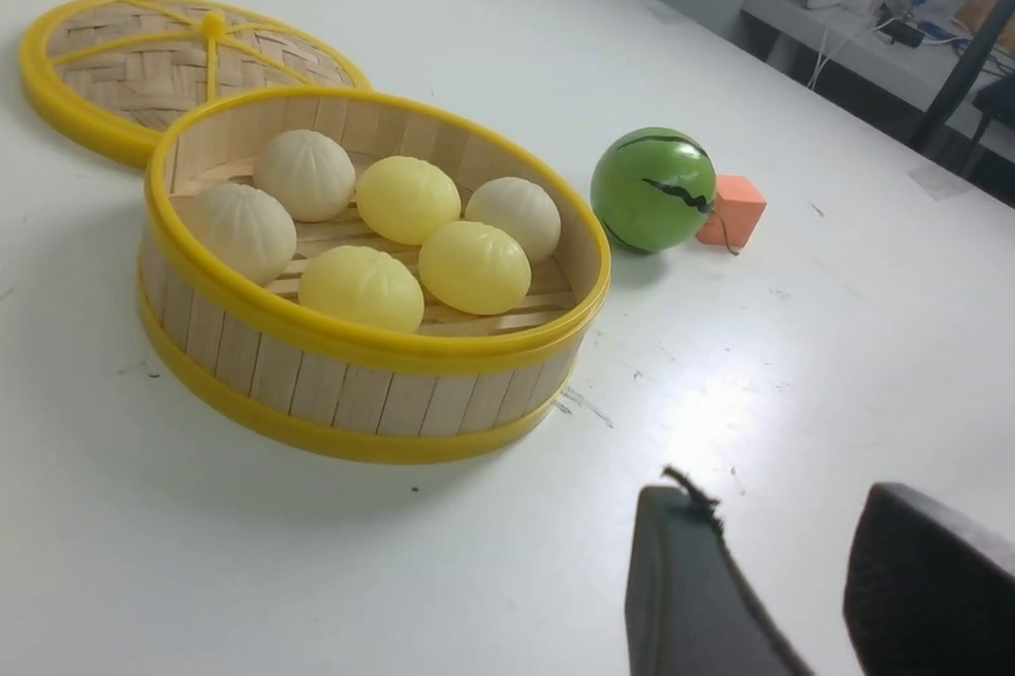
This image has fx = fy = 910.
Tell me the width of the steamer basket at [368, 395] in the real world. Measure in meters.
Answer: 0.191 m
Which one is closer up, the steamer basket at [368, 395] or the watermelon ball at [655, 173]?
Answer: the steamer basket
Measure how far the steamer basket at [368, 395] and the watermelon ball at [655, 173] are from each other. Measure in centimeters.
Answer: 26.5 cm
